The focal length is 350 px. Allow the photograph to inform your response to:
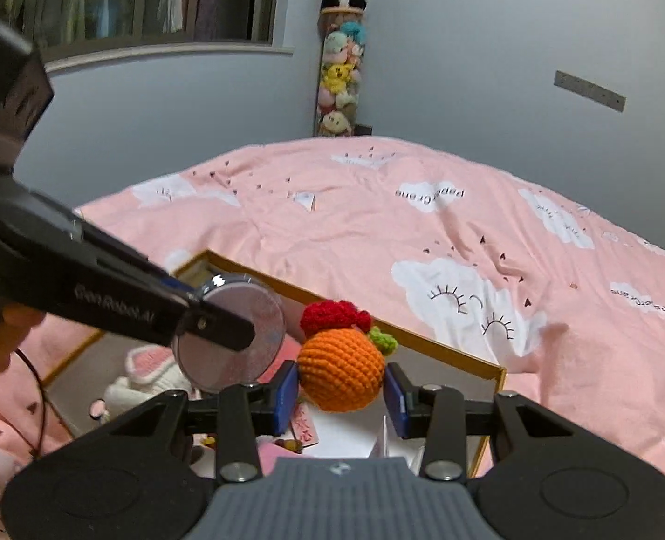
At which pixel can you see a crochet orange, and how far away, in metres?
[341, 371], 0.117 metres

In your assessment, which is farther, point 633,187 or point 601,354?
point 633,187

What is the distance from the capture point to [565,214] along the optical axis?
70.8cm

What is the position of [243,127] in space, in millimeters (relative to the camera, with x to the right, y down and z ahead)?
(-465, -739, 1647)

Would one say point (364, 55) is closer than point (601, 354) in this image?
No

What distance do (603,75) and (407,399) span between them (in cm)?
191.7

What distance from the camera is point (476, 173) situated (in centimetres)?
73.9

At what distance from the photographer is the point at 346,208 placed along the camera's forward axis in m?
0.612

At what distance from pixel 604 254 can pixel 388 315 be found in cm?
59.5

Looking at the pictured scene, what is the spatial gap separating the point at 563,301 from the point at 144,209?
56.2 cm

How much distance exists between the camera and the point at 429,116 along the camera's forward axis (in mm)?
1779

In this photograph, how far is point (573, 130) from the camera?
132.4 centimetres

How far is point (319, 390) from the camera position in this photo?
0.390 ft

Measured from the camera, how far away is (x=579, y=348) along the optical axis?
260mm

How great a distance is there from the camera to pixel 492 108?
1.544m

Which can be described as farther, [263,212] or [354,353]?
[263,212]

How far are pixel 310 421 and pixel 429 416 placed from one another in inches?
8.42

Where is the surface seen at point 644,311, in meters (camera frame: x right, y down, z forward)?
(0.558, 0.065, 0.428)
